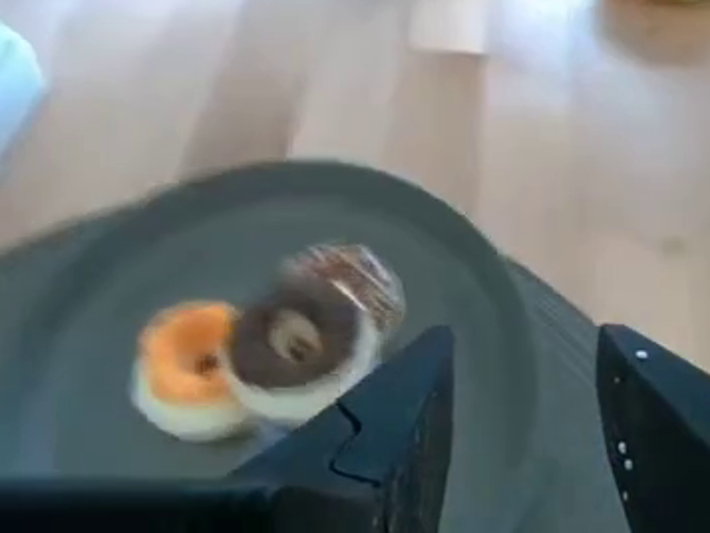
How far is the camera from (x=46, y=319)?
26.6cm

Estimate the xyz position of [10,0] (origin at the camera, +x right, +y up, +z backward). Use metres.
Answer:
(-0.192, 0.151, -0.397)

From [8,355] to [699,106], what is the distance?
12.98 inches

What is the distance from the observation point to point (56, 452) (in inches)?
9.79

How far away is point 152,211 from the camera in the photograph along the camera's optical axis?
0.935 feet

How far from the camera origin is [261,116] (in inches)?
13.18

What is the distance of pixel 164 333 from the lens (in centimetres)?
24.4

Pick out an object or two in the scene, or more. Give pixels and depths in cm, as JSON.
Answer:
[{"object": "brown-iced donut", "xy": [297, 339], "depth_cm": 21.9}, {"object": "orange donut", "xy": [187, 368], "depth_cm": 23.9}]

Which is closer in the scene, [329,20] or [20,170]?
[20,170]

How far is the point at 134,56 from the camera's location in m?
0.365

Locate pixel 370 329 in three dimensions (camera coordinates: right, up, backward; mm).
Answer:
(6, -21, -222)

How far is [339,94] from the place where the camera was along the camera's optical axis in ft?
1.109

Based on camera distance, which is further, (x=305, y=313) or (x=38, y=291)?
(x=38, y=291)

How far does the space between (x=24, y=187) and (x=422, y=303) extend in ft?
0.631

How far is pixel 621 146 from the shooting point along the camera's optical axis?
30.5cm

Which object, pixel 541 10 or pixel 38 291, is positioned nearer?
pixel 38 291

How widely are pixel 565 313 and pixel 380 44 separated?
0.187 meters

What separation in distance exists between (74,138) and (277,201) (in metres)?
0.114
